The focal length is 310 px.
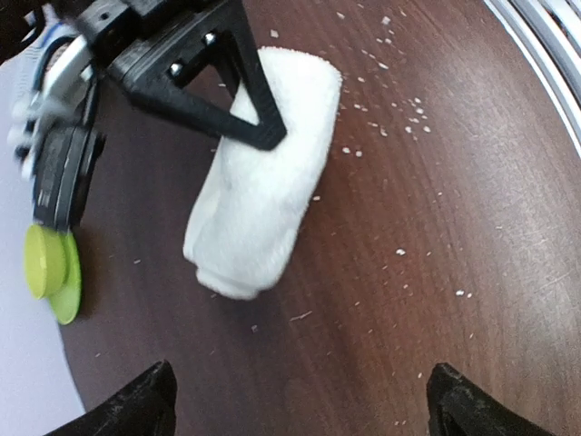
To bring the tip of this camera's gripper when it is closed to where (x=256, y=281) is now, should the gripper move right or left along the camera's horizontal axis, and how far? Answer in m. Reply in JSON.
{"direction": "left", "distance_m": 0.022}

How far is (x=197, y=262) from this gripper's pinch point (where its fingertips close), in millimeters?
91

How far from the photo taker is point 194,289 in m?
0.269

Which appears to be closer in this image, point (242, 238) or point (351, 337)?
point (242, 238)

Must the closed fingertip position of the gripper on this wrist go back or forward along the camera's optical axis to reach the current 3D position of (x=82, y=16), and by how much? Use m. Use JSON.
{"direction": "back", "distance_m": 0.018}

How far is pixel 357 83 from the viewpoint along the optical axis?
21.7 centimetres

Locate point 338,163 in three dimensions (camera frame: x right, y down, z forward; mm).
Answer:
(29, -47, 222)

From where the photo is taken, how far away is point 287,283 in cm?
23.4

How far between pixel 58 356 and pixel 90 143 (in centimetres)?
48.5

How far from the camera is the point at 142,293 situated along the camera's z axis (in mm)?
300

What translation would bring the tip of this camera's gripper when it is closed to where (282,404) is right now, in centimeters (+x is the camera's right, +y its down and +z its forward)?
(-1.4, 9.8, 13.8)

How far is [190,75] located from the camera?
15.1cm

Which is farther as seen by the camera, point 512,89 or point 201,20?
point 512,89

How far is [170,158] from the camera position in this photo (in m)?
0.289

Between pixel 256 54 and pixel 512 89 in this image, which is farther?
pixel 512 89

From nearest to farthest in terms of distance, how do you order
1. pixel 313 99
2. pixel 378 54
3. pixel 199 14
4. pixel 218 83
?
pixel 199 14 < pixel 313 99 < pixel 378 54 < pixel 218 83

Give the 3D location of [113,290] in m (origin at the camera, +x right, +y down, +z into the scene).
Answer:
(-0.228, 0.077, 0.324)

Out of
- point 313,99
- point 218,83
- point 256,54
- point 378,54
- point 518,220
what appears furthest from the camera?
point 218,83

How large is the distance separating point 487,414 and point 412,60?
0.756 ft

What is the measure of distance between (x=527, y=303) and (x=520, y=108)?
138mm

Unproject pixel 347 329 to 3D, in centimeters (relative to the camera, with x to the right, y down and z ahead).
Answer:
(3.6, 7.5, 21.4)

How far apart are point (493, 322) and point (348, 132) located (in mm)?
173

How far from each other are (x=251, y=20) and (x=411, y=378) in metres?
0.351

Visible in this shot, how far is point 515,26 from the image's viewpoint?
16.6cm

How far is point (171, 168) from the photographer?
28.8cm

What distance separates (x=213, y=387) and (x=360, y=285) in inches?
6.90

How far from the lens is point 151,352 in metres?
0.294
